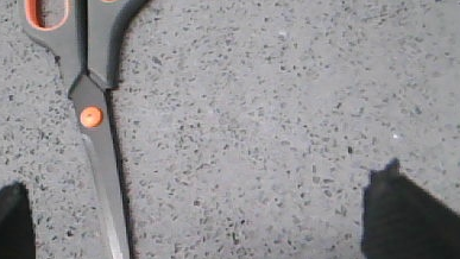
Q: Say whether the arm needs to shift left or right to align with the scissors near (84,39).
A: left
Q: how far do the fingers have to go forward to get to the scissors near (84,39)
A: about 0.178 meters
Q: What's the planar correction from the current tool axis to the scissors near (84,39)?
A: 0.056 meters to the left, then 0.020 meters down
